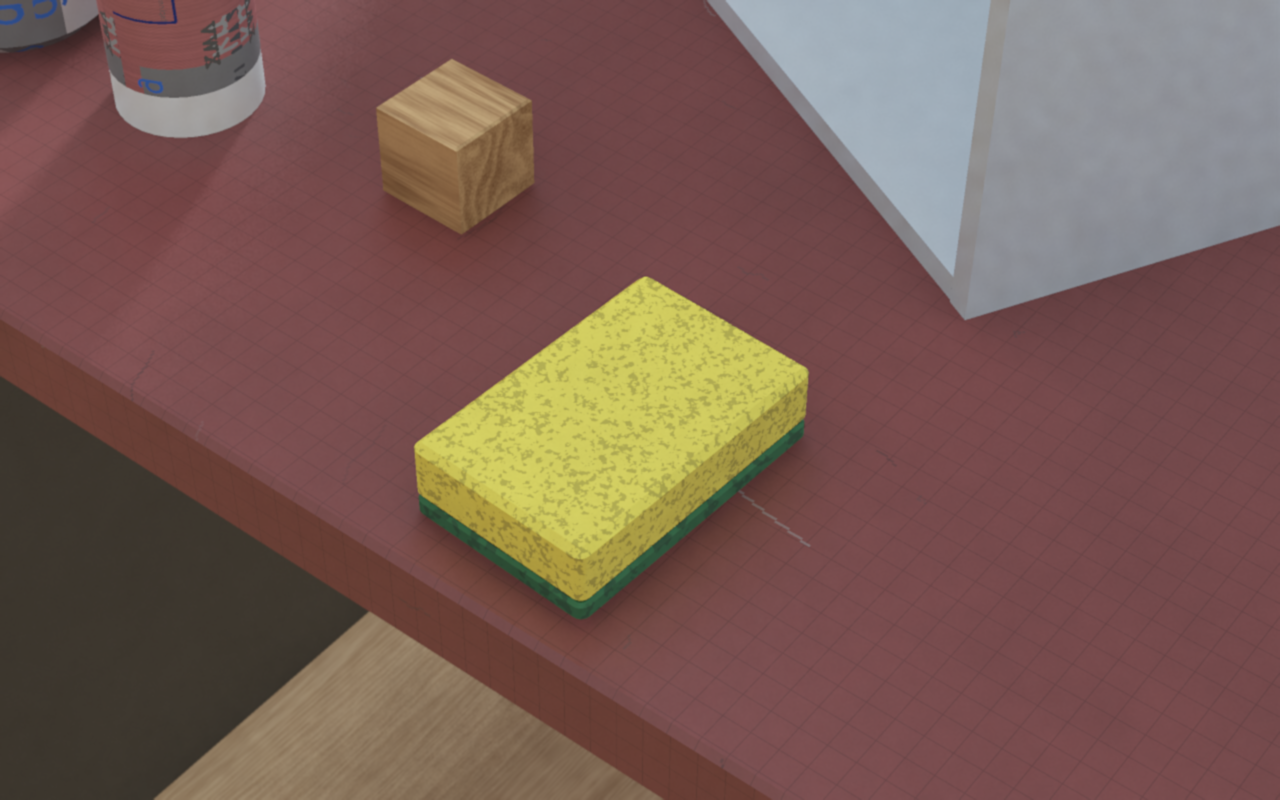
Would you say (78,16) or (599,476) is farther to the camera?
(78,16)

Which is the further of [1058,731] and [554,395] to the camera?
[554,395]

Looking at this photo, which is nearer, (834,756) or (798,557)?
(834,756)

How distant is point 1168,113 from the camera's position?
2.046 ft

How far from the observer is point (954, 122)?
0.697m

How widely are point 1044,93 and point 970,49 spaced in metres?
0.131

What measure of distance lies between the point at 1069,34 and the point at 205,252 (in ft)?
0.831

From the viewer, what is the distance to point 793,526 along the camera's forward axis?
58.7 cm

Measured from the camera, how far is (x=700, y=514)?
1.915 ft

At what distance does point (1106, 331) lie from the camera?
0.642 metres

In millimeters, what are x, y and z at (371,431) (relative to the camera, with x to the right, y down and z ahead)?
(-72, 8, 611)

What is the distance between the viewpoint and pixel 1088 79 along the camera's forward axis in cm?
60.2

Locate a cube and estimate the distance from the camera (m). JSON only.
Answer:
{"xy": [456, 145], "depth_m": 0.649}

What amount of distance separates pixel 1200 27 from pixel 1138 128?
0.032 metres

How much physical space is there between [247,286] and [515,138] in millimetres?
89

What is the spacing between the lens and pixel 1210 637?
561 mm

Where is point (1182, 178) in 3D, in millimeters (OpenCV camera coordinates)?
(153, -62, 644)

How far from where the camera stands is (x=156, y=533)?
153.0cm
